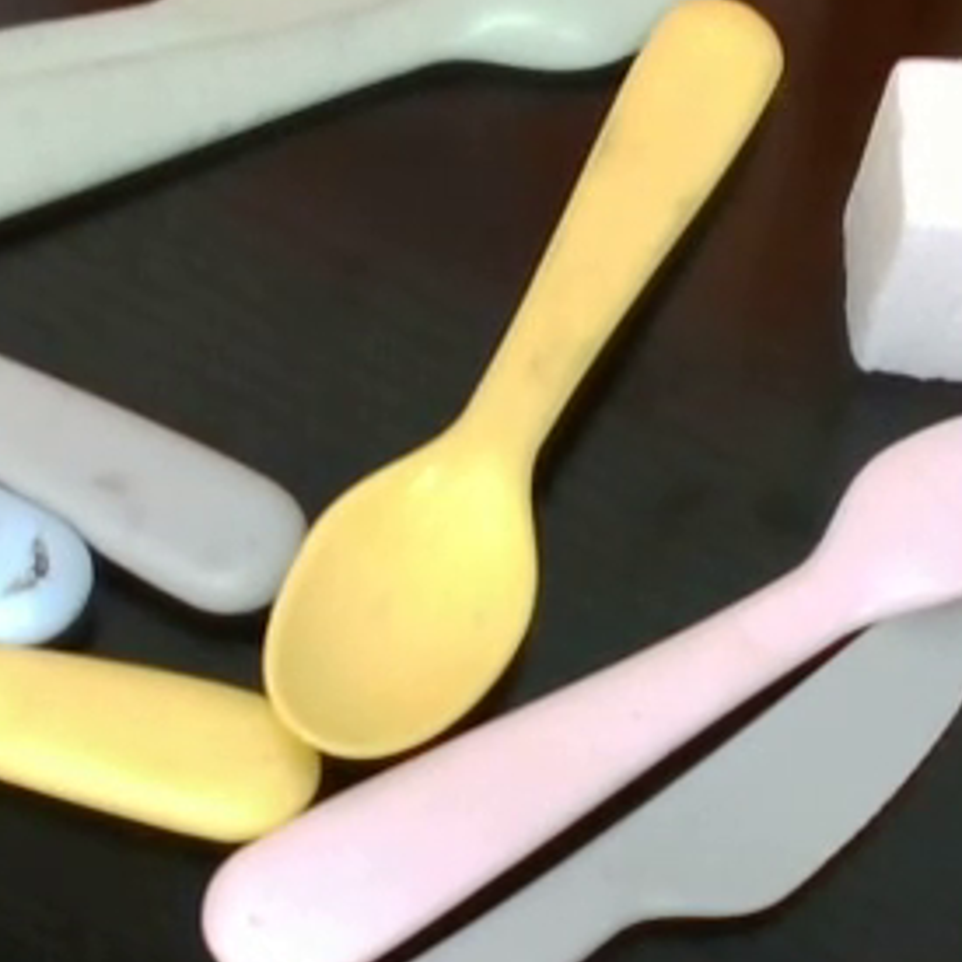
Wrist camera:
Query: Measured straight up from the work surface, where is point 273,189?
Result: roughly 0.0 cm
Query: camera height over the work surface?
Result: roughly 26.1 cm
